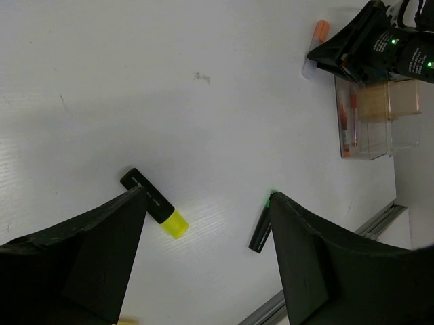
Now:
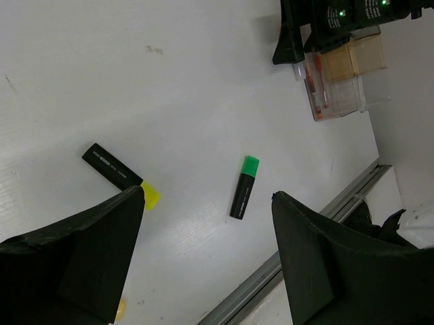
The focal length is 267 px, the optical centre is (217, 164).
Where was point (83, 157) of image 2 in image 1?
[121, 181]
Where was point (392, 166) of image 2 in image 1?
[408, 209]
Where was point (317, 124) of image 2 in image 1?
[343, 162]
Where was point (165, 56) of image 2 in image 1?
[211, 84]
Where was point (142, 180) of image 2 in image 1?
[173, 209]
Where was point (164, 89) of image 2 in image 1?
[206, 117]
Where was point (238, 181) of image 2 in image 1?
[261, 214]
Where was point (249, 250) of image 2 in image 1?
[262, 283]
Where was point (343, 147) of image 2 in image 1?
[364, 186]
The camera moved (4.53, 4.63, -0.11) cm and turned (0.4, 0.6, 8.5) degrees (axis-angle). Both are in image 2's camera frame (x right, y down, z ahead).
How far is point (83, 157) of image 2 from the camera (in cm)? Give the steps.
Match in image 1: (121, 181)
Lens distortion: small
Without the rotation = (121, 181) rotated by (-0.4, -0.6, -8.5) degrees = (122, 197)
Shift in y = 197 - 157 = 40 px
Pixels from centre = 197 - 164 = 33 px
Depth = (focal length * move down - pixels from centre * move ahead) / shift = (267 * 4.63 - 33 * (-0.11)) / 40 = (1236.21 - (-3.63)) / 40 = 1239.84 / 40 = 31.0 cm
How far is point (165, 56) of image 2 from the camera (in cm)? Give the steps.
Match in image 1: (211, 84)
Lens distortion: small
Without the rotation = (211, 84) rotated by (-0.4, -0.6, -8.5) degrees = (197, 88)
Shift in x = 197 - 165 = 32 px
Pixels from centre = 197 - 217 = -20 px
Depth = (focal length * move right - pixels from centre * move ahead) / shift = (267 * 4.53 - (-20) * (-0.11)) / 32 = (1209.51 - 2.2) / 32 = 1207.31 / 32 = 37.7 cm
